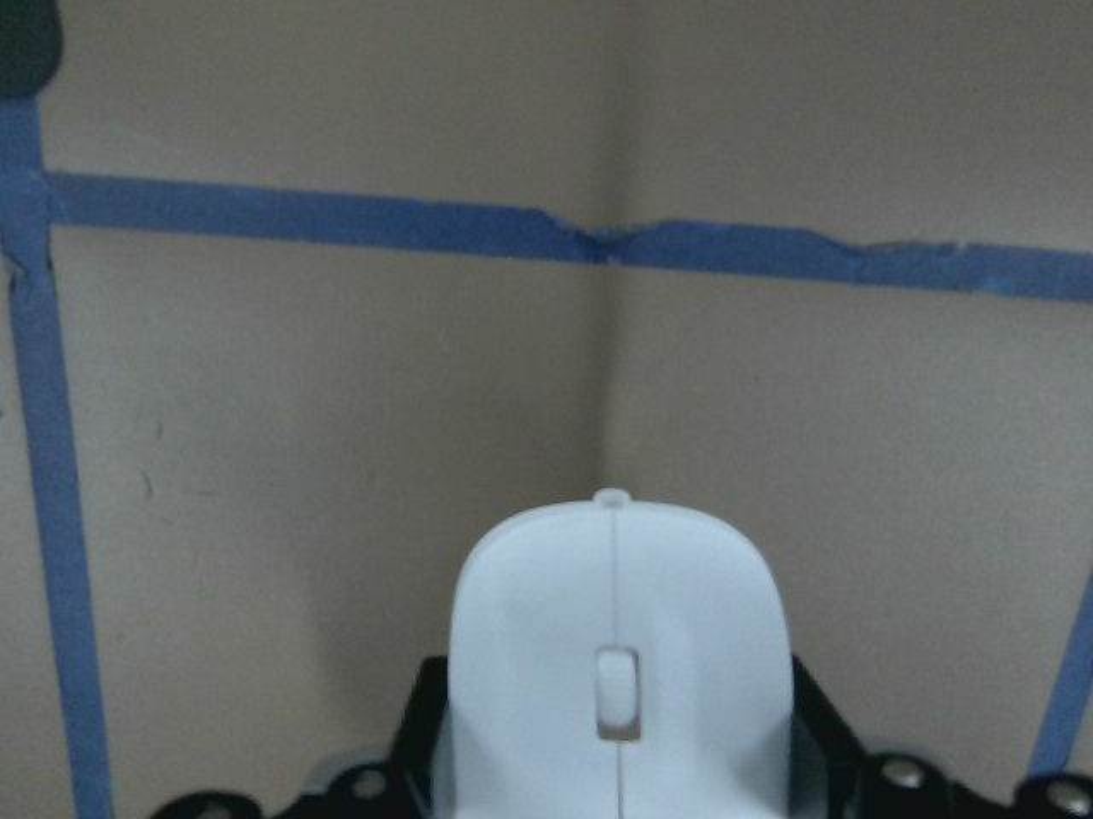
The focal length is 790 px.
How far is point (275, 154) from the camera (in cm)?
15.2
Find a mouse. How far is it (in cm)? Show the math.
Pixel: (615, 667)
Edge pixels: (450, 653), (789, 653)
Size in pixels = 789 - 450 = 339 px
Actual size ≈ 5.4 cm
Distance = focal length · actual size / size in pixels = 790 · 5.4 / 339 = 12.6 cm
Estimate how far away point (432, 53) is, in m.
0.147
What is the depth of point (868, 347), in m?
0.165
